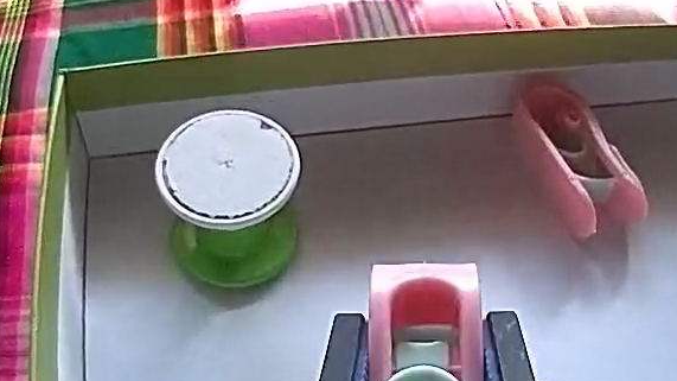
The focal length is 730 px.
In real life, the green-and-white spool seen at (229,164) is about 4.4cm long.
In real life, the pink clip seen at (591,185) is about 4.6cm long.
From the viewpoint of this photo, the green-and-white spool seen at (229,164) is 16.4cm away.
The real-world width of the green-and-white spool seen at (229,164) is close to 2.9cm.
